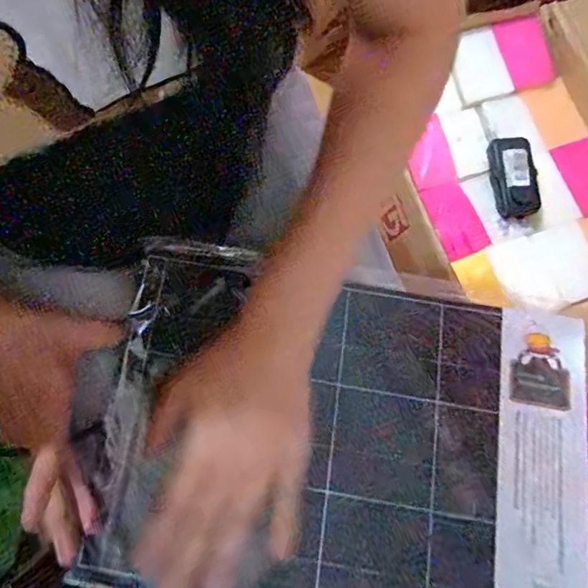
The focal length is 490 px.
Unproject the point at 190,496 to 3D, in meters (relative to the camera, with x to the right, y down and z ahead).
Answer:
(-0.061, 0.115, 0.292)

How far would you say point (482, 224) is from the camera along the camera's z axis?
0.671 meters

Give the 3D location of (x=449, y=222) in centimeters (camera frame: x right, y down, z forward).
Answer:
(19.8, -9.6, 66.0)

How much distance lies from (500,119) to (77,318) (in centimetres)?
60.8

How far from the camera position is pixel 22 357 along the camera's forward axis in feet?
1.040

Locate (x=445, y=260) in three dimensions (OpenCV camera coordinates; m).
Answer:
(0.177, -0.043, 0.611)

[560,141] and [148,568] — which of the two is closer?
[148,568]

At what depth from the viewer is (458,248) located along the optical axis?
2.149 ft

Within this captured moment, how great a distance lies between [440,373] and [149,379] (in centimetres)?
19.6

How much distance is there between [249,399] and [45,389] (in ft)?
0.449

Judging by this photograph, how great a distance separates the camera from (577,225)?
68.5cm

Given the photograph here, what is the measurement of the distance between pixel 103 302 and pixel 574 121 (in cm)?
68.7

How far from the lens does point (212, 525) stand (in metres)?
0.294

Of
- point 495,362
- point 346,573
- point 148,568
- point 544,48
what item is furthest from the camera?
point 544,48

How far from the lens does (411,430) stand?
34.3 cm

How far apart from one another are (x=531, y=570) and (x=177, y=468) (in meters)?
0.222

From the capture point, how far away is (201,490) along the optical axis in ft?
0.962

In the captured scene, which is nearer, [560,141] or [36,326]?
[36,326]

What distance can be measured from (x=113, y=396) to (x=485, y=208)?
21.50 inches

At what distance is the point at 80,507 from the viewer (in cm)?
30.0

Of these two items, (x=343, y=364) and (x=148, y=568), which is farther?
(x=343, y=364)

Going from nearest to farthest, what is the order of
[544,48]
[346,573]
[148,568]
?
[148,568] < [346,573] < [544,48]

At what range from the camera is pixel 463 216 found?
660mm
